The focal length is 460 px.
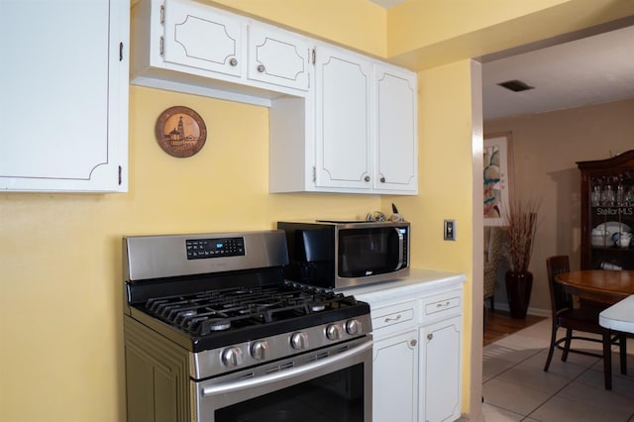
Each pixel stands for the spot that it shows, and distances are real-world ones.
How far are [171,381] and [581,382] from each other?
302cm

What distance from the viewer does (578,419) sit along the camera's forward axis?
2.68 m

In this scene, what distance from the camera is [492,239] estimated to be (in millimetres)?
4945

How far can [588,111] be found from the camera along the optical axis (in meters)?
4.70

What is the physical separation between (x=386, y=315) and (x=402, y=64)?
1.43 metres

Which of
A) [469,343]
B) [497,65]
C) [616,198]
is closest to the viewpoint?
[469,343]

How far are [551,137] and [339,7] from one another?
3616mm

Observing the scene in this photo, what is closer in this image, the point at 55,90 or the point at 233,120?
the point at 55,90

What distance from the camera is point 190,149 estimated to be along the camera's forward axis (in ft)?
6.72

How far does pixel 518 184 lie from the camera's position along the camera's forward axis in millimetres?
5242

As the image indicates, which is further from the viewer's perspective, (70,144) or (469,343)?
(469,343)

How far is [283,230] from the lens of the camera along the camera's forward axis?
2.29 meters

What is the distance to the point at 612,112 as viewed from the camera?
4.54 meters

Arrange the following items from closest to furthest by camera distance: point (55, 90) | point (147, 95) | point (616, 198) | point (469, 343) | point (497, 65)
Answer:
point (55, 90) → point (147, 95) → point (469, 343) → point (497, 65) → point (616, 198)

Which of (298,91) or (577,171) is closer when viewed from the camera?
(298,91)

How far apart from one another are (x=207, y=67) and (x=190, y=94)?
270 millimetres

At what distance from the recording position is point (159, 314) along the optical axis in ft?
5.24

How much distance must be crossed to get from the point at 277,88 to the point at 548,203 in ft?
13.2

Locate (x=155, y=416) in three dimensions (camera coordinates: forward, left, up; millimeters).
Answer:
(1558, 554, -704)

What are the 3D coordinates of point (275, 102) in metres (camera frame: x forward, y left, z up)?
(2.32, 0.21, 0.55)

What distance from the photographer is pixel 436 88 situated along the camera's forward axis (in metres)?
2.66

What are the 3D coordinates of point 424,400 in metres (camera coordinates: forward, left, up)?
(2.28, -0.54, -0.95)

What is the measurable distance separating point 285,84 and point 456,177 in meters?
1.12
